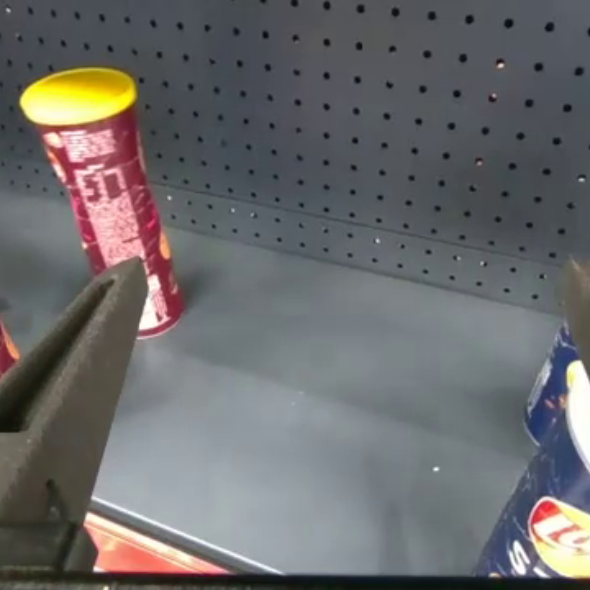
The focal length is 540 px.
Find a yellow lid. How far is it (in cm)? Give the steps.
Location: (74, 97)
Edges: (22, 107), (135, 85)
Size in pixels = √((135 - 22)² + (107 - 85)²) = 115 px
Physical size ≈ 6.7 cm
Depth = focal length × physical size / size in pixels = 540 × 6.7 / 115 = 31.5 cm
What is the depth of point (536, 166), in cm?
40.2
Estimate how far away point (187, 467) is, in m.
0.369
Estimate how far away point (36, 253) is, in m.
0.551
